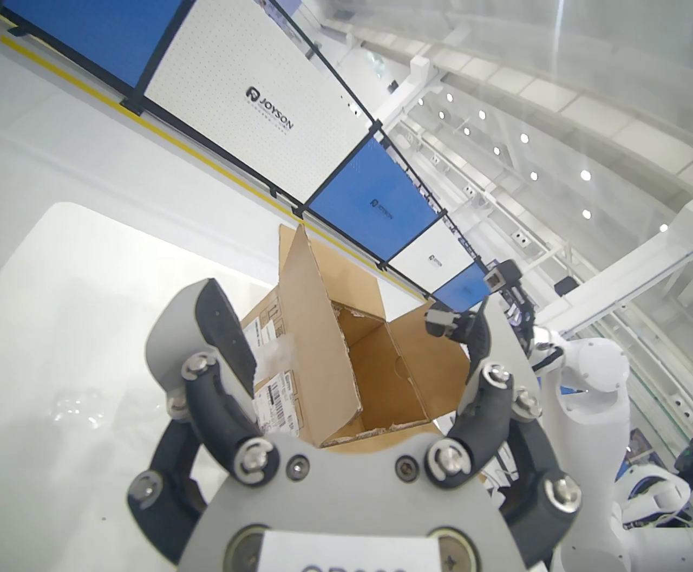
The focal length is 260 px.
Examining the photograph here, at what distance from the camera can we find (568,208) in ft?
21.612

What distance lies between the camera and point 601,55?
153.42 inches

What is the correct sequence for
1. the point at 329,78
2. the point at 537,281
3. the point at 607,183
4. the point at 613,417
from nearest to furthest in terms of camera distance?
the point at 613,417
the point at 329,78
the point at 607,183
the point at 537,281

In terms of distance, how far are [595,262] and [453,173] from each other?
4345 millimetres

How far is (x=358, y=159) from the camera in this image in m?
2.494

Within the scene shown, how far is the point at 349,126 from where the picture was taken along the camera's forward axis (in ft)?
7.367

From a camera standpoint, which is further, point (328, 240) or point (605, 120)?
point (605, 120)

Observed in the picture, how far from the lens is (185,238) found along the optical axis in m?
1.406

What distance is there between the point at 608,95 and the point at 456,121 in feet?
13.076

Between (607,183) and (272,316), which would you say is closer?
(272,316)

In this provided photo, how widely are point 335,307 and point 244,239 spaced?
1539 millimetres

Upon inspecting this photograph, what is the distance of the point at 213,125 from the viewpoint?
1982 mm

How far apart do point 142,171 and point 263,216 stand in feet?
2.899

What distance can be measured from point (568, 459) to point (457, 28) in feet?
29.183

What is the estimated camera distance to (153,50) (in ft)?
5.090

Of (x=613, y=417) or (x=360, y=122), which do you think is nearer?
(x=613, y=417)

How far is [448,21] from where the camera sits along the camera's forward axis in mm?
5899

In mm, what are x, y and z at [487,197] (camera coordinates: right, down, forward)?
(3924, -2596, 7439)

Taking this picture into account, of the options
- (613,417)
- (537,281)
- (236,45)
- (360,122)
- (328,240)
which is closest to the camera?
(613,417)

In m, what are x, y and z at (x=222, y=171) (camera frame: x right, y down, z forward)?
(-1.104, -0.973, 2.148)

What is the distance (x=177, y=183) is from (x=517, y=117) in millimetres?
7818

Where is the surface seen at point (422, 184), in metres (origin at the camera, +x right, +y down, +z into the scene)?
(0.819, -1.191, 3.015)

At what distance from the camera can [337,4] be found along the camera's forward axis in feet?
21.587
